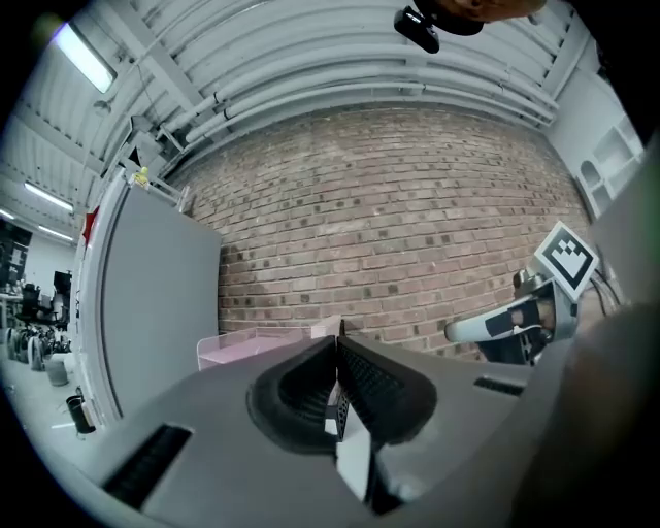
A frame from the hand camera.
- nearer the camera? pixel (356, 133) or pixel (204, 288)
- Pixel (204, 288)
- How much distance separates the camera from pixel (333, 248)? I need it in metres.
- 0.665 m
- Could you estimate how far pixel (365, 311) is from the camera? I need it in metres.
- 0.587 m
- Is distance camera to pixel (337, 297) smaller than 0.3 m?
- No
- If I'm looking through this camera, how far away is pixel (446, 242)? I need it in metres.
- 0.587 m
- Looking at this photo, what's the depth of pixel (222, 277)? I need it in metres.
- 0.733 m
